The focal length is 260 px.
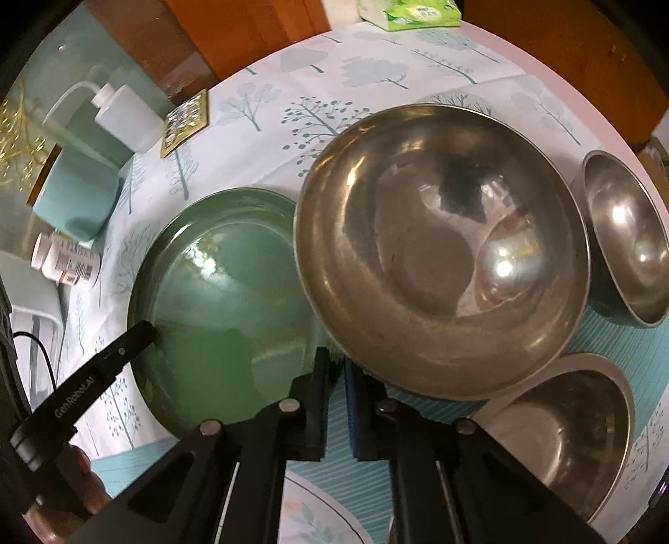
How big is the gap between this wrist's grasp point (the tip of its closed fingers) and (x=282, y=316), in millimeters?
41

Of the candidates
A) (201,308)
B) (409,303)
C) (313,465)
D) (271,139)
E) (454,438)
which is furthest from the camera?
(271,139)

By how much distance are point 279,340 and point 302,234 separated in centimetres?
7.7

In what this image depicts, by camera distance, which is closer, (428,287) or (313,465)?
(428,287)

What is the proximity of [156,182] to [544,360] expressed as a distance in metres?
0.34

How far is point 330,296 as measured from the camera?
0.09 m

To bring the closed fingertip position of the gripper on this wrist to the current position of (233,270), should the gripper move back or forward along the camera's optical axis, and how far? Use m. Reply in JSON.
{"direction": "forward", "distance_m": 0.030}

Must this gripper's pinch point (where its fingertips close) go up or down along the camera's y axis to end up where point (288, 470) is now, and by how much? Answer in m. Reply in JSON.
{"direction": "down", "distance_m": 0.080}

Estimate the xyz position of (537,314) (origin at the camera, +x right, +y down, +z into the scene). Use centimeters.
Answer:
(7.8, 1.0, 7.6)

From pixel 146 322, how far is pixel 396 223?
0.612ft

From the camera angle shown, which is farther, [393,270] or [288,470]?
[288,470]

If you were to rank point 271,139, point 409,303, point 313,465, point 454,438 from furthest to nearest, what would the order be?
point 271,139 → point 313,465 → point 409,303 → point 454,438

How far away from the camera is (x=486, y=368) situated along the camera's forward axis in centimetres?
7.4

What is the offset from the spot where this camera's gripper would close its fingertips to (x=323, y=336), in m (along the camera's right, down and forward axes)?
(-0.007, -0.010, 0.006)

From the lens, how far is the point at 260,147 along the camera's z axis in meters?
0.19

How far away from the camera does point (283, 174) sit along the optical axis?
17.7 cm

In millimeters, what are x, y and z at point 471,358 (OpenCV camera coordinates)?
(48, 25, 79)

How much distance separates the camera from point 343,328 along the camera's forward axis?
8.5 centimetres

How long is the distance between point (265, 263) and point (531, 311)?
145 millimetres

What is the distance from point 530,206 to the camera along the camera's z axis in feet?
0.27

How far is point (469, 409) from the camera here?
0.12 m

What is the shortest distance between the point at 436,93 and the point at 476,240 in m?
0.17

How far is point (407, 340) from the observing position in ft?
0.29

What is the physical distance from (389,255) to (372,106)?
160 mm

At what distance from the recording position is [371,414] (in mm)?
76

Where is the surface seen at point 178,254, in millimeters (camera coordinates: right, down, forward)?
(-122, -26, 171)

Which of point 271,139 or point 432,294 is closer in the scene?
point 432,294
